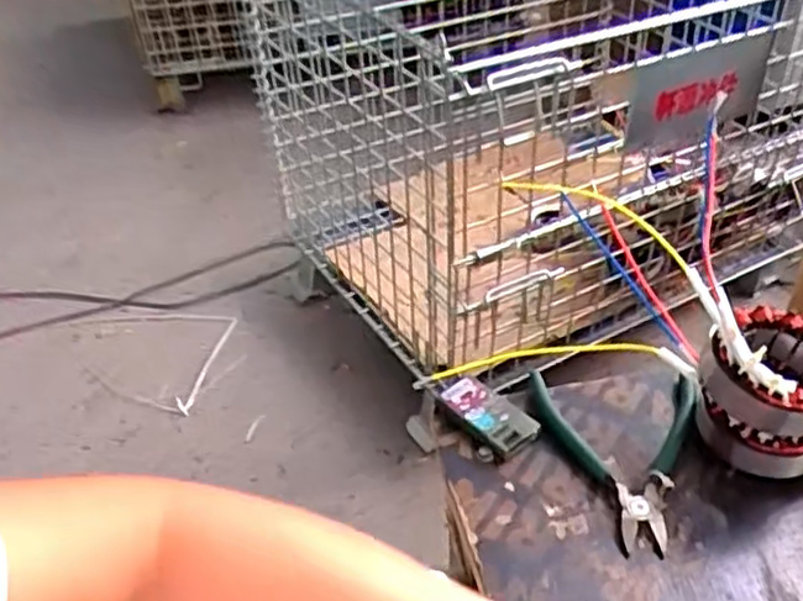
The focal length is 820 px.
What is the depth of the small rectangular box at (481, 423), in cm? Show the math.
Edges: (441, 386), (518, 451)
Physical size across the view ≈ 6.8 cm
Apparent size = sqrt((518 - 441)^2 + (451 - 386)^2) = 101 px
Distance = focal length * physical size / apparent size = 820 * 6.8 / 101 = 55.2 cm
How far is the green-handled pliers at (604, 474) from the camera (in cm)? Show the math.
Edges: (533, 370), (662, 558)
Physical size across the view ≈ 14.7 cm
Apparent size = sqrt((662 - 533)^2 + (558 - 370)^2) = 228 px
Distance = focal length * physical size / apparent size = 820 * 14.7 / 228 = 52.9 cm
